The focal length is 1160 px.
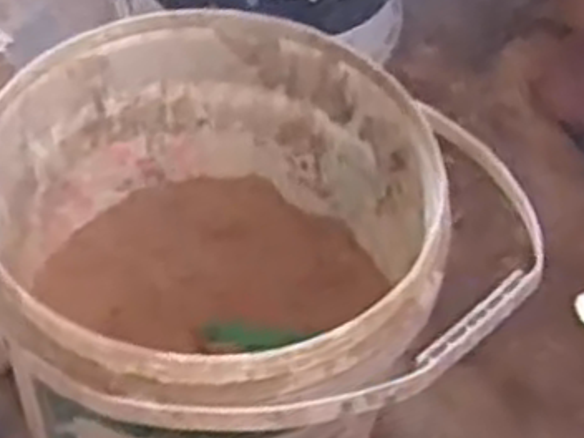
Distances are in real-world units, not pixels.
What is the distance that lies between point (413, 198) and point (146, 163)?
0.224 m

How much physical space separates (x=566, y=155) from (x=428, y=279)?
56.2 centimetres

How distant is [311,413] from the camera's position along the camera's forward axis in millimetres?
603

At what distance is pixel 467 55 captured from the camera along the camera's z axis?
1384 mm

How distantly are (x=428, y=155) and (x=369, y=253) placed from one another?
13.9 centimetres

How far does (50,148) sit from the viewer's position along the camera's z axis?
0.825 meters

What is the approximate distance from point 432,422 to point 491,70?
1.621 ft

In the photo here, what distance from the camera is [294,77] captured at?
2.760 ft

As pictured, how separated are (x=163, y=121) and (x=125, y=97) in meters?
0.055

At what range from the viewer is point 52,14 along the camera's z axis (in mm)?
1303

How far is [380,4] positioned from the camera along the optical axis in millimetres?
1219

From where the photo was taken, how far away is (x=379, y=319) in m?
0.659

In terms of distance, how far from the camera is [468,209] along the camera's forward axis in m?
1.162

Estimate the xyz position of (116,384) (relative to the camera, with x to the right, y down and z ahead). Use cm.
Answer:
(-9.6, 9.1, 64.0)

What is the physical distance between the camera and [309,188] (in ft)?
2.951

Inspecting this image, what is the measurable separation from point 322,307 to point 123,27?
0.243 metres

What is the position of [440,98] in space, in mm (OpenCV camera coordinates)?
(159, -129, 1243)

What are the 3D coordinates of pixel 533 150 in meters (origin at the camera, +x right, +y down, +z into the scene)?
(0.250, -0.071, 1.203)
